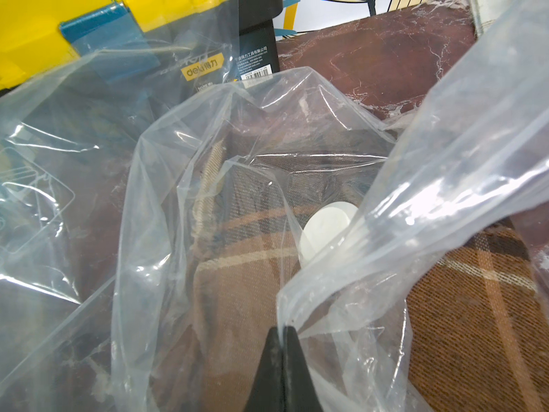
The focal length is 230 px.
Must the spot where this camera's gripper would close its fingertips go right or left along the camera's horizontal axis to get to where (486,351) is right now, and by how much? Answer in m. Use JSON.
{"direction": "right", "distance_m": 0.128}

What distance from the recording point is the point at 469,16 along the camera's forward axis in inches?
13.18

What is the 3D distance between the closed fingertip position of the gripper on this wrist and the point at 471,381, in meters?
0.13

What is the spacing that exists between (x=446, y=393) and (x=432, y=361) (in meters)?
0.01

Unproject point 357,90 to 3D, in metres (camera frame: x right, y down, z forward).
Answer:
(0.118, -0.152, 0.320)

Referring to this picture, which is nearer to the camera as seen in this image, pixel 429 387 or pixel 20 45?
pixel 429 387

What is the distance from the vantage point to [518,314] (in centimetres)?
14.5

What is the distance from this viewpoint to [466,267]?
0.16 metres

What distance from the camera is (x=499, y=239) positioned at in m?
0.16

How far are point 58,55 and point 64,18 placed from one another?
3.2 cm

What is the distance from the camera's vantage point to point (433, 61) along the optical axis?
31.4cm

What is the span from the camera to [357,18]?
0.40 metres

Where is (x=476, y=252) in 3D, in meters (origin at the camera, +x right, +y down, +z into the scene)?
(0.148, 0.032, 0.164)

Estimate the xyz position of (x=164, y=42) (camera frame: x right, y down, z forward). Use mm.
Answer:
(-114, -160, 242)

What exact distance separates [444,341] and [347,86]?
0.30 meters

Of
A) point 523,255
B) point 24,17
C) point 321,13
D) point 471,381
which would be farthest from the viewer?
point 321,13

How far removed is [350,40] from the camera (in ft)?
1.20

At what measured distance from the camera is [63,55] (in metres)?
0.23

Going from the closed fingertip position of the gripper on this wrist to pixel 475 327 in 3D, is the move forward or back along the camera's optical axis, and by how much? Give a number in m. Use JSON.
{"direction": "forward", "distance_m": 0.050}

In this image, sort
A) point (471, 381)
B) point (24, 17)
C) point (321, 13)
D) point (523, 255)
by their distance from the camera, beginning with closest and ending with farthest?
point (471, 381)
point (523, 255)
point (24, 17)
point (321, 13)

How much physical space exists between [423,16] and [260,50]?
11.13 inches

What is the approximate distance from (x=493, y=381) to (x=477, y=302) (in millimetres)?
42

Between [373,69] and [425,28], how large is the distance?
0.11 metres

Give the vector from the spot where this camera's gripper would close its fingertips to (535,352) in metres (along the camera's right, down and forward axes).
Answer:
(0.156, 0.034, 0.040)

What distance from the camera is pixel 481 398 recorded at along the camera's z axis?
0.422 ft

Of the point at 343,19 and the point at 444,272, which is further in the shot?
the point at 343,19

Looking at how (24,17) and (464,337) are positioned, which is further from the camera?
(24,17)
